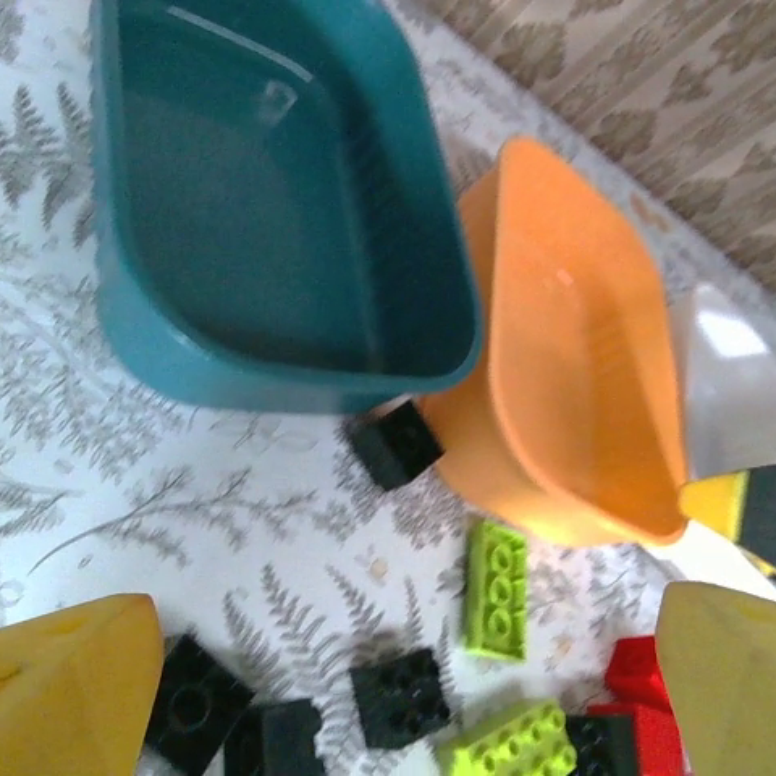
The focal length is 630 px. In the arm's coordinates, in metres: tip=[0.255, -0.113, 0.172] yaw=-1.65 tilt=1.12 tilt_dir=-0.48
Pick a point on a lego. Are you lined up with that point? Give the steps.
Lego: at (400, 702)
Going straight down, the gripper lands at: (99, 692)
Error right in the picture ≈ 0.106 m
Error up in the picture ≈ -0.001 m
Picture right, in the arm's axes = (cos(yaw), sin(yaw)) = (cos(-1.65), sin(-1.65)) = (-0.079, -0.997)
Picture up, in the arm's axes = (-sin(yaw), cos(yaw)) = (0.997, -0.079)
Move = error right · picture right + error up · picture up = 0.106 · (-0.079, -0.997) + (-0.001) · (0.997, -0.079) = (-0.009, -0.106) m
New position = tip + move = (0.255, -0.113) + (-0.009, -0.106) = (0.246, -0.219) m
Distance to move = √((-0.009)² + (-0.106)²) = 0.106 m
Lined up (within 0.02 m)? 0.106 ≥ 0.02, so no
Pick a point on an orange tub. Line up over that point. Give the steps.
Orange tub: at (561, 432)
Going straight down, the gripper lands at: (99, 692)
Error right in the picture ≈ 0.249 m
Error up in the picture ≈ 0.162 m
Picture right, in the arm's axes = (cos(yaw), sin(yaw)) = (cos(-1.65), sin(-1.65)) = (-0.079, -0.997)
Picture up, in the arm's axes = (-sin(yaw), cos(yaw)) = (0.997, -0.079)
Move = error right · picture right + error up · picture up = 0.249 · (-0.079, -0.997) + 0.162 · (0.997, -0.079) = (0.142, -0.261) m
New position = tip + move = (0.255, -0.113) + (0.142, -0.261) = (0.397, -0.374) m
Distance to move = √(0.142² + (-0.261)²) = 0.297 m
Lined up before the move (within 0.02 m)? 0.297 ≥ 0.02, so no
